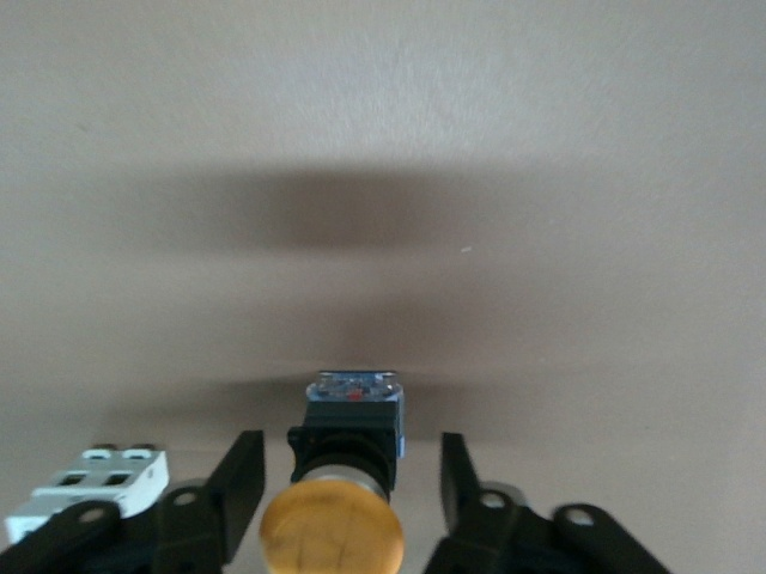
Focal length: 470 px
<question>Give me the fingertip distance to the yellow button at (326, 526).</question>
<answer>4.8 centimetres.</answer>
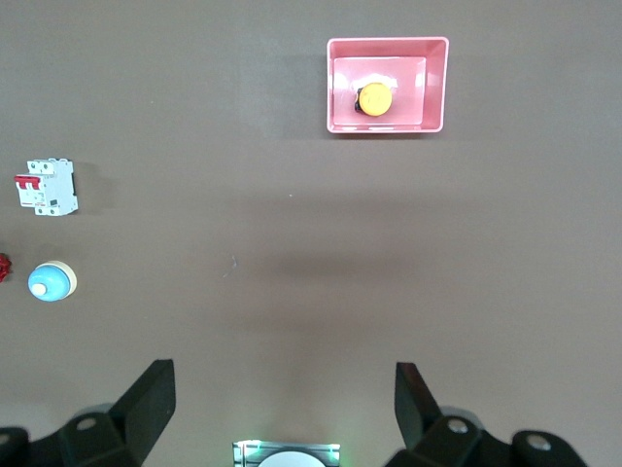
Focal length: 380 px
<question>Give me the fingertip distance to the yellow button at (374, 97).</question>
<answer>37.3 centimetres.</answer>
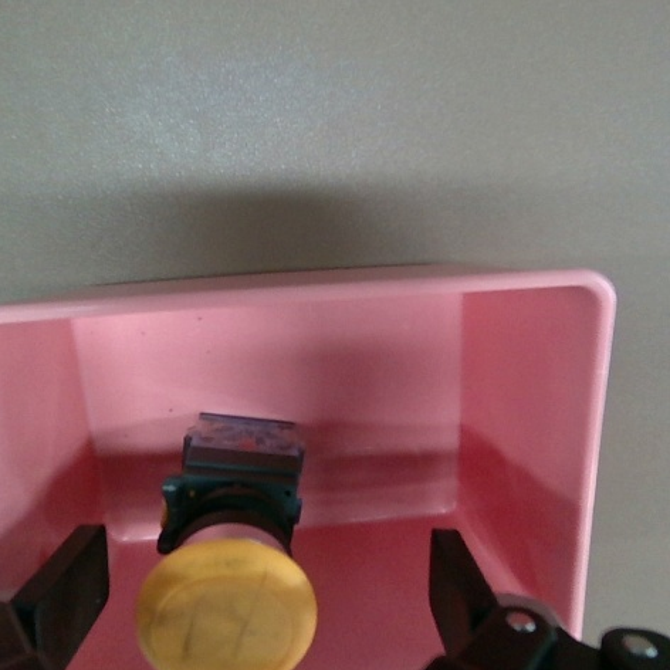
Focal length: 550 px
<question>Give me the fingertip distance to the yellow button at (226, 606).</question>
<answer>5.2 centimetres.</answer>
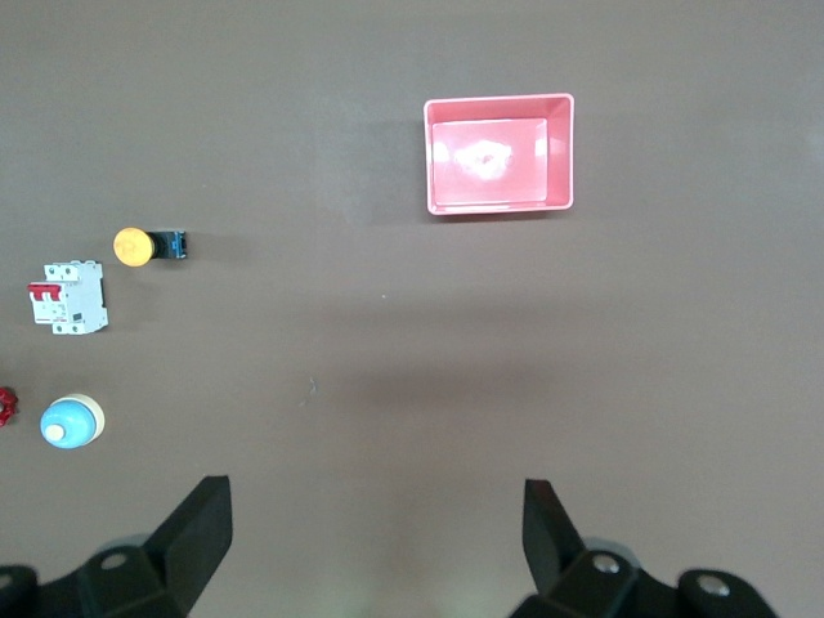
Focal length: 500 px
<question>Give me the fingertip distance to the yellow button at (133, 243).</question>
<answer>44.6 centimetres.</answer>
